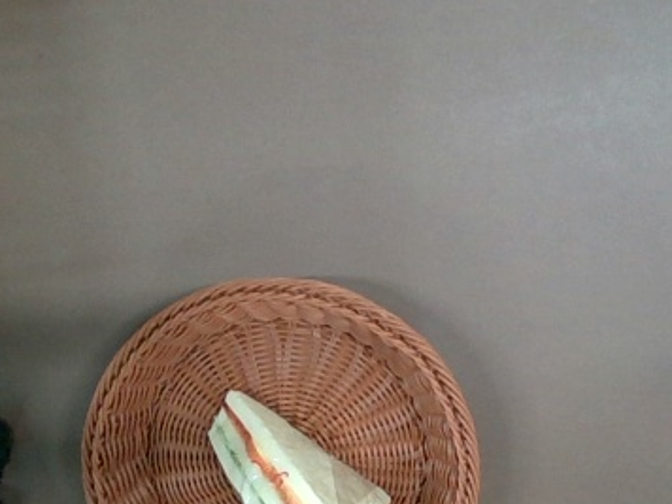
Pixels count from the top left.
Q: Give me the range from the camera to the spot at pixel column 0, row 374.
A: 59 centimeters
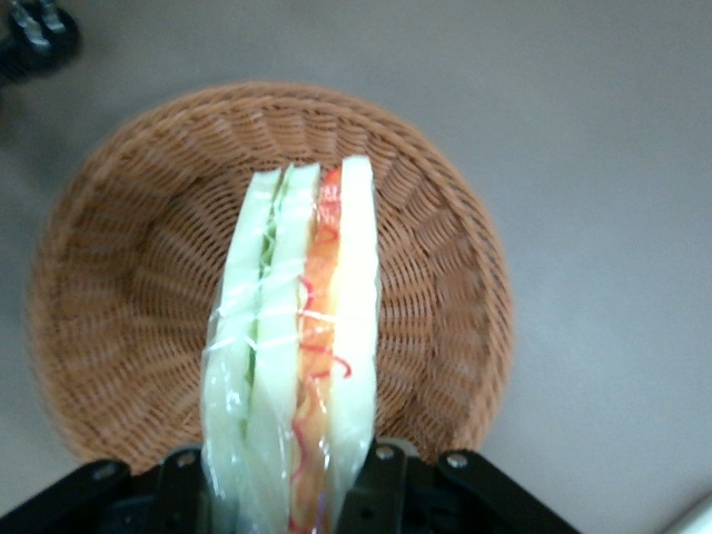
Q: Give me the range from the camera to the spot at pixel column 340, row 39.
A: 30 centimeters
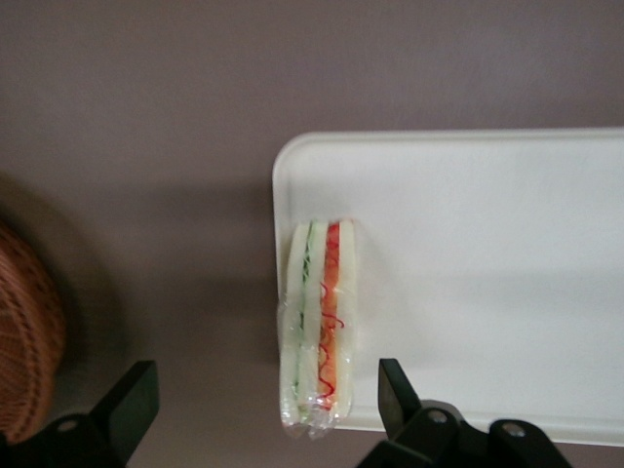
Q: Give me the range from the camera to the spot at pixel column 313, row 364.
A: 24 centimeters
